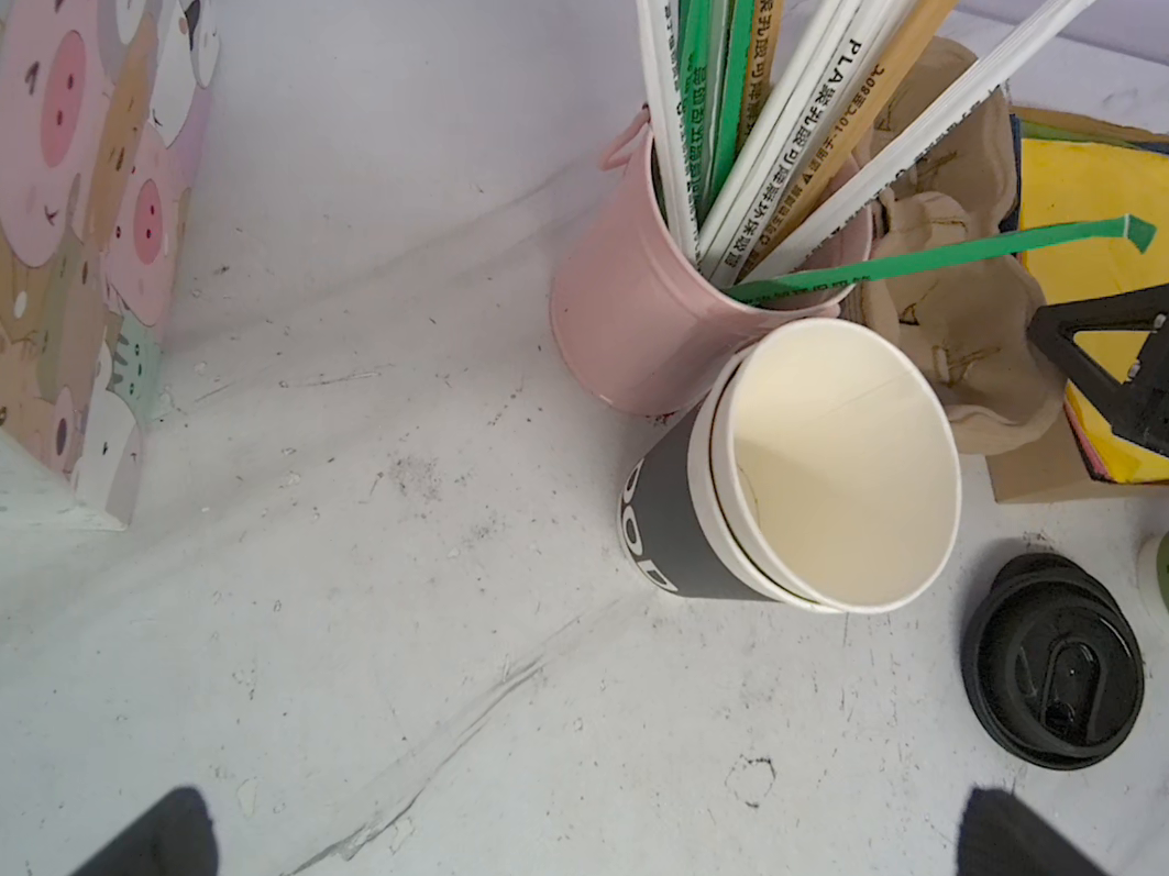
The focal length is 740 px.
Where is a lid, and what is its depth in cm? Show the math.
Position in the image: (1051, 662)
Opposite edges: (1005, 747), (1103, 587)
Size in pixels = sqrt((1103 - 1005)^2 + (747 - 587)^2) = 188 px
True size: about 9.3 cm
Depth = focal length * true size / size in pixels = 740 * 9.3 / 188 = 36.6 cm
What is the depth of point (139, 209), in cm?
25.9
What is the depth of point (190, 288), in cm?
30.1
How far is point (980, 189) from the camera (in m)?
0.40
